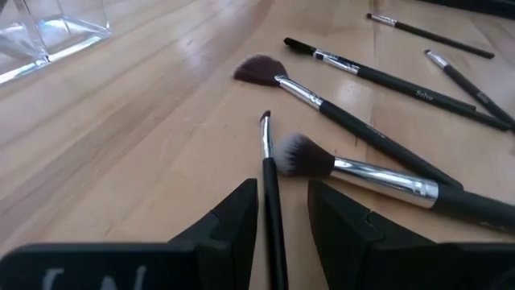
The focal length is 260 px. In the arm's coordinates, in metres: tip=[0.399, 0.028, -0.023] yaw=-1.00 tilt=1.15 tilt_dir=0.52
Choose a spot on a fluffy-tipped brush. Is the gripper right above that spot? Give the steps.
Fluffy-tipped brush: at (302, 159)
Spot straight below the gripper: (283, 194)
Error right in the image ≈ 0.009 m
Error up in the image ≈ 0.013 m
Image right, in the arm's axes = (cos(yaw), sin(yaw)) = (cos(-1.00), sin(-1.00)) = (0.540, -0.841)
Image up, in the arm's axes = (-sin(yaw), cos(yaw)) = (0.841, 0.540)
Move = error right · image right + error up · image up = 0.009 · (0.540, -0.841) + 0.013 · (0.841, 0.540) = (0.016, -0.001) m
Target = tip + move = (0.399, 0.028) + (0.016, -0.001) = (0.415, 0.027) m
Distance to move = √(0.016² + (-0.001)²) = 0.016 m
Lined up (within 0.02 m)? 0.016 < 0.02, so yes
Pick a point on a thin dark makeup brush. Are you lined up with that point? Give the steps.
Thin dark makeup brush: at (261, 71)
Spot straight below the gripper: (283, 194)
Error right in the image ≈ -0.009 m
Error up in the image ≈ 0.090 m
Image right, in the arm's axes = (cos(yaw), sin(yaw)) = (cos(-1.00), sin(-1.00)) = (0.540, -0.841)
Image up, in the arm's axes = (-sin(yaw), cos(yaw)) = (0.841, 0.540)
Move = error right · image right + error up · image up = -0.009 · (0.540, -0.841) + 0.090 · (0.841, 0.540) = (0.071, 0.056) m
Target = tip + move = (0.399, 0.028) + (0.071, 0.056) = (0.470, 0.084) m
Distance to move = √(0.071² + 0.056²) = 0.090 m
Lined up (within 0.02 m)? 0.090 ≥ 0.02, so no
